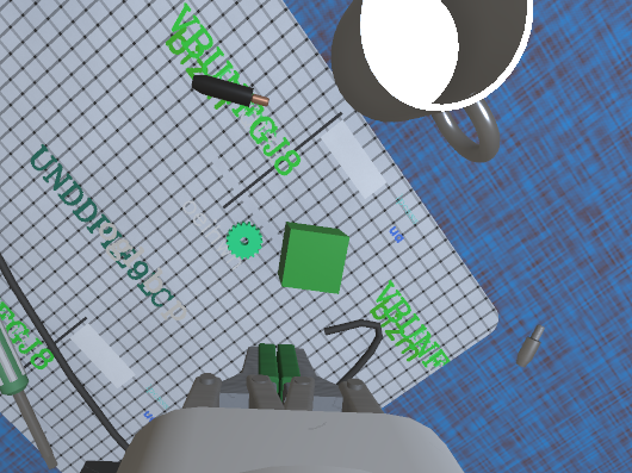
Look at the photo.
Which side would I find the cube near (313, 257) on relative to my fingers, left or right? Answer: Right
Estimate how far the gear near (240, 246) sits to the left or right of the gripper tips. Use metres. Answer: Left 0.016 metres
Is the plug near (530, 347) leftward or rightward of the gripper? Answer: Right
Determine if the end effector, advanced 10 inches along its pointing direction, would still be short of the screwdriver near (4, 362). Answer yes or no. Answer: No
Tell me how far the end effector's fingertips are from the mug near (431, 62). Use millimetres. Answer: 238 millimetres
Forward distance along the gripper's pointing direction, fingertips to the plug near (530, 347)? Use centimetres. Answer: 16.8 centimetres
